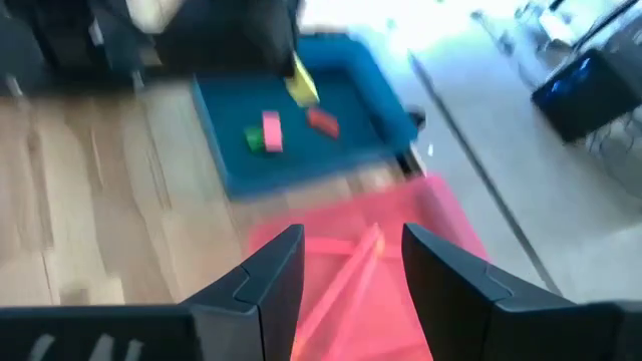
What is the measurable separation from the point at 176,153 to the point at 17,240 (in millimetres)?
156

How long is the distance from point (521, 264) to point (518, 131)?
1.006 metres

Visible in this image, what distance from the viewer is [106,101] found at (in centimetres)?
36.8

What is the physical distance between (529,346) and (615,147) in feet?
10.276

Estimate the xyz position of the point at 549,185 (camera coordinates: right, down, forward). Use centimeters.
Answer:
(141.3, 2.4, 205.1)

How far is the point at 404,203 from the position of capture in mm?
455

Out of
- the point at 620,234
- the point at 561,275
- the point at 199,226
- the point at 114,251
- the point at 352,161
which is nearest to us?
the point at 114,251

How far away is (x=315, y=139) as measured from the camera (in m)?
0.452

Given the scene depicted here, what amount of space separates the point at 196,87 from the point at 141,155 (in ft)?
0.349

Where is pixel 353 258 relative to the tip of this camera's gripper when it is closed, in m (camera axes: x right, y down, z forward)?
(0.021, 0.073, 0.277)

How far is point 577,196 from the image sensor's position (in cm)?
210.7

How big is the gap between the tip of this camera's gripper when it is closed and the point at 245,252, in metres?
0.264

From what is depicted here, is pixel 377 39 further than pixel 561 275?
Yes

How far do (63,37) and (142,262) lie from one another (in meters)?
0.232

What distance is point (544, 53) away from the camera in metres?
2.940

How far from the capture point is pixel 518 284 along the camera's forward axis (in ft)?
0.213

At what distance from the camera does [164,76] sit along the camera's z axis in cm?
40.8

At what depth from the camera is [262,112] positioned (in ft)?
1.447

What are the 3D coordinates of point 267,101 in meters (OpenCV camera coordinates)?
(-0.083, -0.111, 0.453)

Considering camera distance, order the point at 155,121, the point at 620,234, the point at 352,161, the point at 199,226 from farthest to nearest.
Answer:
the point at 620,234, the point at 352,161, the point at 155,121, the point at 199,226

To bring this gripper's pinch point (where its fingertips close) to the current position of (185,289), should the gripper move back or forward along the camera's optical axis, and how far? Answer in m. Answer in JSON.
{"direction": "forward", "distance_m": 0.201}

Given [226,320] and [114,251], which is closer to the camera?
[226,320]

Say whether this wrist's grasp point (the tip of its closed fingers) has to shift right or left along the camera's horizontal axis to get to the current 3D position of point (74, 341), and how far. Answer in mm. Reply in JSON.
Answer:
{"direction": "left", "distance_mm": 39}

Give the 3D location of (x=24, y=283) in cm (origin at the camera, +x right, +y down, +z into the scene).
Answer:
(-25.3, 8.5, 26.9)

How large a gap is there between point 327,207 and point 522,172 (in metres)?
2.012

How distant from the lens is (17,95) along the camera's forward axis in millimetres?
330

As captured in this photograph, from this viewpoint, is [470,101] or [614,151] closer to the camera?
[470,101]
